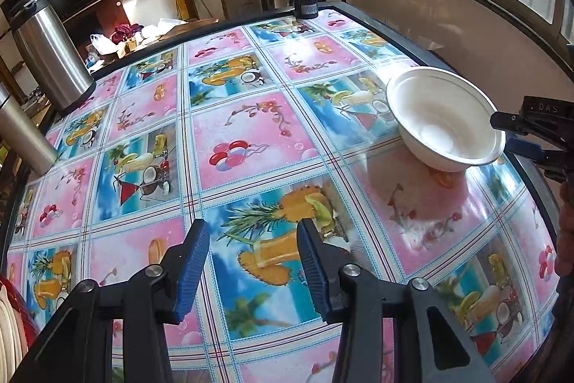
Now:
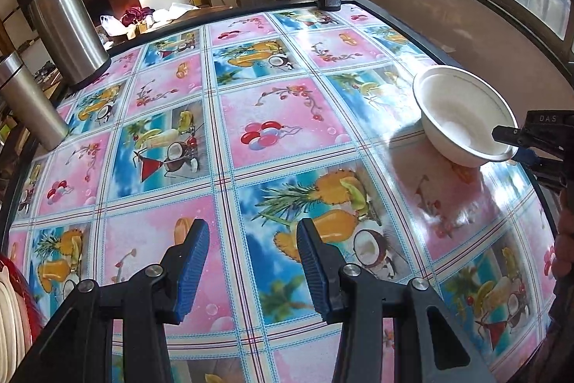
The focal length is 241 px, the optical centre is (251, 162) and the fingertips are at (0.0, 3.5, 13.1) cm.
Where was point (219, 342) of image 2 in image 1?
[189, 355]
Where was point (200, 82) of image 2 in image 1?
[175, 104]
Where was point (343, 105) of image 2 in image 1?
[313, 118]
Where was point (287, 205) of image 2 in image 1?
[251, 224]
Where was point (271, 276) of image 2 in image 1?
[235, 294]
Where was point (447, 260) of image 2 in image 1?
[424, 273]
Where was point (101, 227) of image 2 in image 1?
[87, 249]
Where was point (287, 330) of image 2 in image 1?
[252, 345]
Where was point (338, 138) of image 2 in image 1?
[306, 153]
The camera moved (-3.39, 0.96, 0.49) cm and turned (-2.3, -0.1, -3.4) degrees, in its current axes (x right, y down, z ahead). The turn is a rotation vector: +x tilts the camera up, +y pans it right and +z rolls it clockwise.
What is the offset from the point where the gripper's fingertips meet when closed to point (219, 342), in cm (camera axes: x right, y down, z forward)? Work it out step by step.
Same point in image 1: (189, 355)
Lens distortion: too large to triangulate
Depth by eye: about 14.3 cm
Right of the camera: about -2.4 cm
Down from the camera: about 13.6 cm
Offset = (right, down, depth) - fingertips = (-2.4, 13.6, 14.3) - (0.0, 3.5, 13.1) = (-2.4, 10.1, 1.2) cm
Would the fingertips close on that exact spot? no
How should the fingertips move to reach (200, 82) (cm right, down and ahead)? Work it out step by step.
Same point in image 1: (175, 104)
Lens distortion: too large to triangulate
Depth by eye: about 33.2 cm
Right of the camera: about -7.5 cm
Down from the camera: about -11.6 cm
Offset = (right, down, depth) - fingertips = (-7.5, -11.6, 33.2) - (0.0, 3.5, 13.1) = (-7.5, -15.1, 20.1) cm
Would the fingertips close on that exact spot? no
